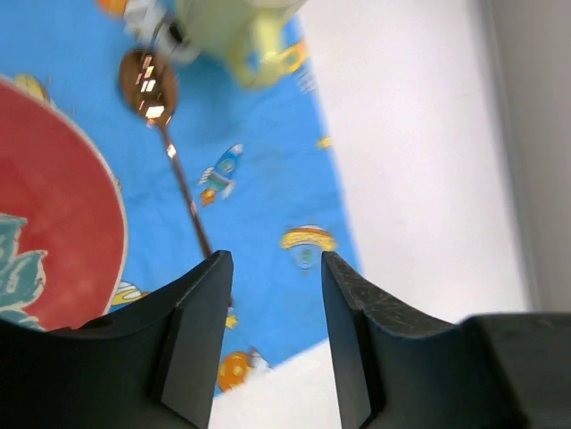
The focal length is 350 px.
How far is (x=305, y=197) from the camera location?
0.322 m

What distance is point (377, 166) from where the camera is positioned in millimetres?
357

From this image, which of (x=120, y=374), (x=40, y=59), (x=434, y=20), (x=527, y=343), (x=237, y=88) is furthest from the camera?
(x=434, y=20)

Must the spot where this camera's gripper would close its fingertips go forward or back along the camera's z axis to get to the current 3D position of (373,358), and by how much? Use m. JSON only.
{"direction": "back", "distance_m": 0.085}

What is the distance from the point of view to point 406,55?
1.233ft

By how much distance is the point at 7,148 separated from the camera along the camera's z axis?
0.221m

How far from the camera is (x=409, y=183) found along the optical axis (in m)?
0.375

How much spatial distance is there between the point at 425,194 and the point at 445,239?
0.196ft

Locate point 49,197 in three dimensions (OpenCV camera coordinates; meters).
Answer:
(-0.159, -0.014, 0.231)

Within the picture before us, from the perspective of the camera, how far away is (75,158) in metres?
0.232

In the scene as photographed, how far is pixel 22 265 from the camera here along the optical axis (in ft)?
0.744

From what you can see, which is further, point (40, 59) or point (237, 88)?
point (237, 88)

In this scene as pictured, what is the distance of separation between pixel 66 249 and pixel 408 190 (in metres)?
0.316

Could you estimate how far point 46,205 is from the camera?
0.231m

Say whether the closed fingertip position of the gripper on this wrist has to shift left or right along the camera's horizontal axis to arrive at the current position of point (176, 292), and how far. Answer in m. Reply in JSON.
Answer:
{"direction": "left", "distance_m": 0.025}

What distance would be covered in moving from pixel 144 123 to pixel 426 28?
326mm

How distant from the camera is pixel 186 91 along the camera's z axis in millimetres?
278

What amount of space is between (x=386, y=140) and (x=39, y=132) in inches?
11.78

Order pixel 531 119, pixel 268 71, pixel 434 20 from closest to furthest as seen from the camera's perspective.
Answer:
pixel 268 71 < pixel 434 20 < pixel 531 119

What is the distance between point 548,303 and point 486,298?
0.133 m

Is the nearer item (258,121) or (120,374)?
(120,374)

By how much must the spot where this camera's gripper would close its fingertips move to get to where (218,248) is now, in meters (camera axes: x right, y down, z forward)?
(-0.052, 0.007, 0.139)

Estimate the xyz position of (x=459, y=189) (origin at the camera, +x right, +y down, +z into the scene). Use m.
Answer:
(0.200, -0.035, 0.407)

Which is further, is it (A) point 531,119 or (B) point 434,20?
(A) point 531,119

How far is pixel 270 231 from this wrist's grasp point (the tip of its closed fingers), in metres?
0.158

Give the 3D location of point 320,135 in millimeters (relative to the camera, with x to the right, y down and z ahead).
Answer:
(31, -79, 329)

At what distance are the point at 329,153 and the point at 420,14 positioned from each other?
0.672 ft
